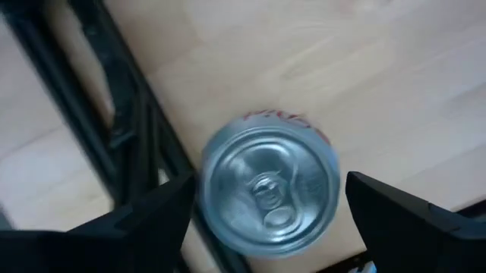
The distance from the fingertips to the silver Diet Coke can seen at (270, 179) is 0.2 centimetres.
